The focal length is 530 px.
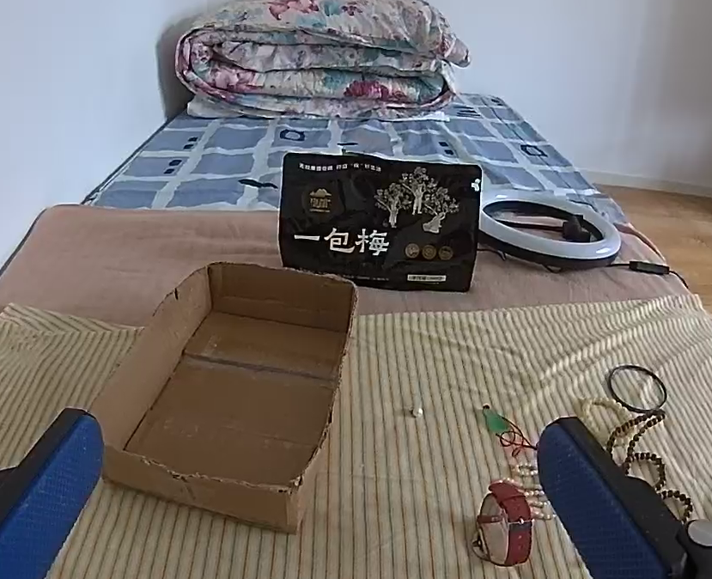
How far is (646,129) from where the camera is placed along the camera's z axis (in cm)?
182.8

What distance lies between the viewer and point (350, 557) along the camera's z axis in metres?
0.34

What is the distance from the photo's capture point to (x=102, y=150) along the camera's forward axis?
928 millimetres

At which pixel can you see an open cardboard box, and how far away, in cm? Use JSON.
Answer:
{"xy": [228, 387], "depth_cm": 46.9}

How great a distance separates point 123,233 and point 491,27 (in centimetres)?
148.2

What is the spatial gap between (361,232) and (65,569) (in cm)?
47.1

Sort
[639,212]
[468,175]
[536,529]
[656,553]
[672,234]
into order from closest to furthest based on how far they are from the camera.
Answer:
[656,553] < [536,529] < [468,175] < [672,234] < [639,212]

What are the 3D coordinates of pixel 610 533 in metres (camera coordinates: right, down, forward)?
(0.046, 0.044, 0.081)

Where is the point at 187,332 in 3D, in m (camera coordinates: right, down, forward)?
(-0.169, 0.044, 0.516)

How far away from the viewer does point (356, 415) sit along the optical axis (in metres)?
0.46

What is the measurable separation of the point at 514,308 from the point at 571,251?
0.15 m

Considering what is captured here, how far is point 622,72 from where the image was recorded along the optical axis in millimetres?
1707

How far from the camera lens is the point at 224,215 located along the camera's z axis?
2.529 feet

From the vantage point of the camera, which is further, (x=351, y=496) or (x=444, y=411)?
(x=444, y=411)

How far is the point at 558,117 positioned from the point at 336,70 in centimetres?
98.3

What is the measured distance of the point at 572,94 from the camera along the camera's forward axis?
1.76m

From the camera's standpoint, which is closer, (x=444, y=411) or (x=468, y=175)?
(x=444, y=411)

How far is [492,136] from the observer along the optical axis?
130.6cm

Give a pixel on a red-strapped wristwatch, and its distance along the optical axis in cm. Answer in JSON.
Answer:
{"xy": [507, 525], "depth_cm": 32.0}
